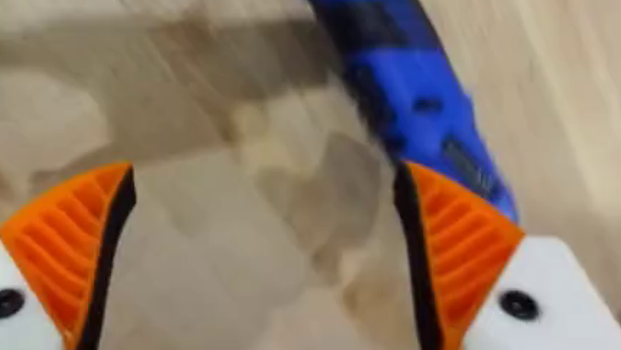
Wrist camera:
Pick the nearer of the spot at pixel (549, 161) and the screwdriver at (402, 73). the screwdriver at (402, 73)
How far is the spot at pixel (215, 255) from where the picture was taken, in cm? 27.9 cm
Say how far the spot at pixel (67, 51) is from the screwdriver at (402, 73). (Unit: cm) 14.9 cm
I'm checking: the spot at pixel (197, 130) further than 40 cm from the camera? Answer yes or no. no
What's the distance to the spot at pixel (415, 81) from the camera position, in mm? 225 mm
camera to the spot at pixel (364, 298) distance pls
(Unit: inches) 12.6 in
